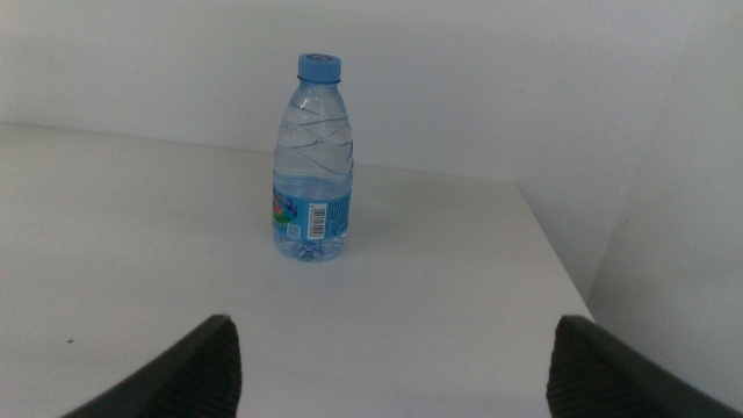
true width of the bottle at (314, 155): 6.4 centimetres
